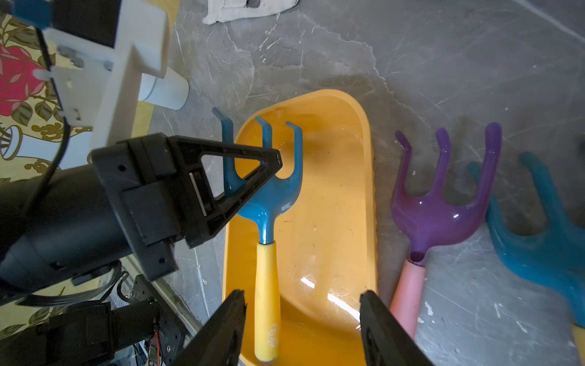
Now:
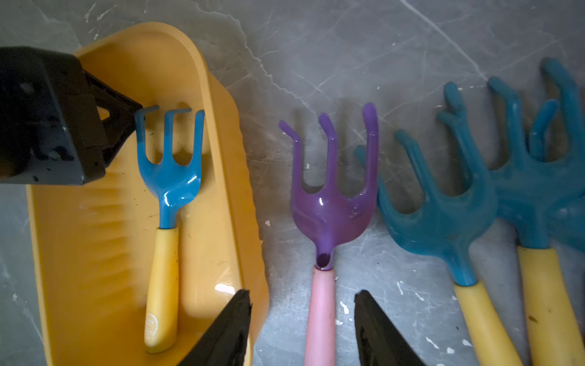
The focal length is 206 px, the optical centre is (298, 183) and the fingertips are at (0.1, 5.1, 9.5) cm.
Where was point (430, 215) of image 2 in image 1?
[551, 244]
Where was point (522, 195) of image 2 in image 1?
out of view
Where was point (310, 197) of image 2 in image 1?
[411, 200]
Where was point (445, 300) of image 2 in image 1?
[557, 342]
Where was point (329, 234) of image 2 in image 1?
[426, 235]
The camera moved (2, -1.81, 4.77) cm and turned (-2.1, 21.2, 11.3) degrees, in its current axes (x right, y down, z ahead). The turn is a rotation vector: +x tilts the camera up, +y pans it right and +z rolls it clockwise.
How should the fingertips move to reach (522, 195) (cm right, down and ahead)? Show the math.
Same point in image 1: out of view, so can't triangulate
Depth ≈ 14.0 cm
Right of the camera = (x − centre x) × depth ÷ focal length = (522 − 298) × 14.0 ÷ 206 = 15.2 cm
Down from the camera = (y − centre y) × depth ÷ focal length = (195 − 183) × 14.0 ÷ 206 = 0.8 cm
From the fingertips = (right, down, depth) − fingertips = (15.2, 0.8, 14.0) − (0.1, 5.1, 9.5) = (15.1, -4.3, 4.5) cm
Between the fingers? no
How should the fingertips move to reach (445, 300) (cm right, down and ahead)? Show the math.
Same point in image 1: (557, 342)
Lens distortion: small
Corrected for the turn = (557, 342) rotated by (2.1, -21.2, -11.3) degrees = (431, 256)
Parallax in y = 256 − 300 = -44 px
Pixels from centre = 256 − 183 = 73 px
Depth = (focal length × move down − pixels from centre × move ahead) ÷ parallax = (206 × (-1.81) − 73 × 4.77) ÷ (-44) = (-372.86 − 348.21) ÷ (-44) = -721.07 ÷ (-44) = 16.4 cm
Right of the camera ≈ 11.7 cm
Down from the camera ≈ 8.6 cm
From the fingertips = (right, down, depth) − fingertips = (11.7, 8.6, 16.4) − (0.1, 5.1, 9.5) = (11.6, 3.5, 6.9) cm
Between the fingers? no
